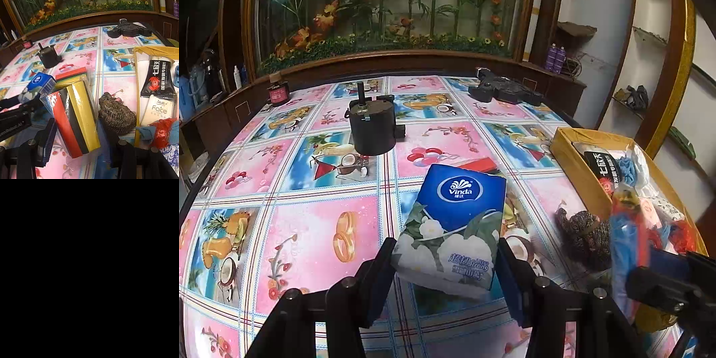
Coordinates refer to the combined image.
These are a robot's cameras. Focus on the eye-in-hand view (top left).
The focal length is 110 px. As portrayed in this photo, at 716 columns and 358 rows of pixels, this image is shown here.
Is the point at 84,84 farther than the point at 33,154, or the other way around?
the point at 84,84

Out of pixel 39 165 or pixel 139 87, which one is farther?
pixel 139 87

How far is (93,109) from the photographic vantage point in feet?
0.381

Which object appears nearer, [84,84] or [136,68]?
[84,84]

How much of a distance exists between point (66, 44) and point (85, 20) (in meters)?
0.836

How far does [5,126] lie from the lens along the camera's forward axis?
0.302 ft

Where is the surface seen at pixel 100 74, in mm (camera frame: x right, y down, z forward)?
(26, -36, 273)

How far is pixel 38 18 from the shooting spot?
1111 mm

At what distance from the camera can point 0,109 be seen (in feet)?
0.518

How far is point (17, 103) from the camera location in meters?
0.192

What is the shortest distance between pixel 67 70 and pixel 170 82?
0.856 ft

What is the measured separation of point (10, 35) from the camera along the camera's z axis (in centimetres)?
120.9

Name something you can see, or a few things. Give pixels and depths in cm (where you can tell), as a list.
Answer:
- brown mesh scrubber [118,116]
- cardboard box [138,66]
- black sachet [158,79]: 18.4 cm
- white Face tissue pack [160,110]: 15.3 cm

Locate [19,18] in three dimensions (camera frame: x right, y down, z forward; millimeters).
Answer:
(-916, -995, 1096)

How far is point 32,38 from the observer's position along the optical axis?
1247 mm

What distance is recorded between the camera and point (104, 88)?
0.788 feet

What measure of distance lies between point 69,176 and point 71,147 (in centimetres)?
7.2

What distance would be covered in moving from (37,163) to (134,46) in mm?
398
